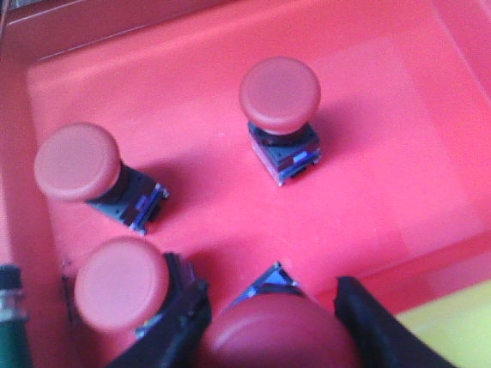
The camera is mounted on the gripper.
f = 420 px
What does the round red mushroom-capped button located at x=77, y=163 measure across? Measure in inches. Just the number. 1.5
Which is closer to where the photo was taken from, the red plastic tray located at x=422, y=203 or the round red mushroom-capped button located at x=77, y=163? round red mushroom-capped button
